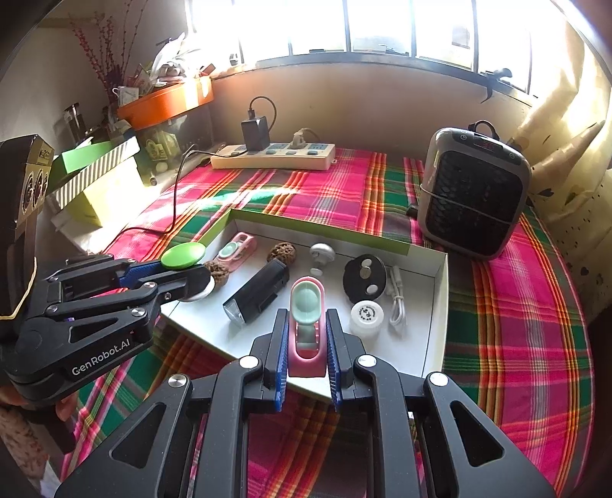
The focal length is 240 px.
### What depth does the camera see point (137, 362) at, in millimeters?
~174 millimetres

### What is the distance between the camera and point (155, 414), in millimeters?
~50 millimetres

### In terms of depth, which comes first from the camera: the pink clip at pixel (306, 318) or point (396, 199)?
the pink clip at pixel (306, 318)

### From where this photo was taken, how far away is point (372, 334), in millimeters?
~176 millimetres

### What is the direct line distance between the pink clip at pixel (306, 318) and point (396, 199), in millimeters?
~275 millimetres

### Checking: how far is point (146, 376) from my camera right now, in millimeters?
~164 millimetres

